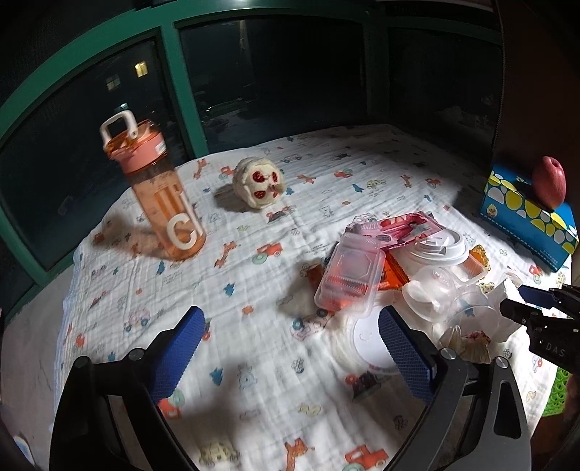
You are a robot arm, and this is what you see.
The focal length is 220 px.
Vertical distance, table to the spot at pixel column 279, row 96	150 millimetres.
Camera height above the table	223 millimetres.
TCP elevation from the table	106 millimetres.
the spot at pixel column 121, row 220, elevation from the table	22 millimetres.
